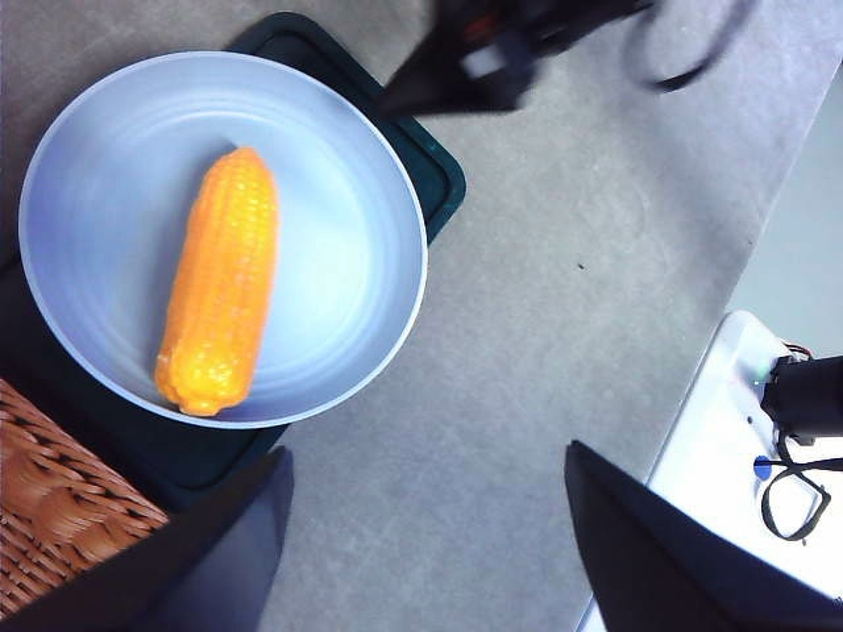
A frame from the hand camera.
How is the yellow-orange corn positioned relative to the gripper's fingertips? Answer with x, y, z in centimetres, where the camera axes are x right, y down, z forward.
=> (-10.0, -3.9, 16.0)
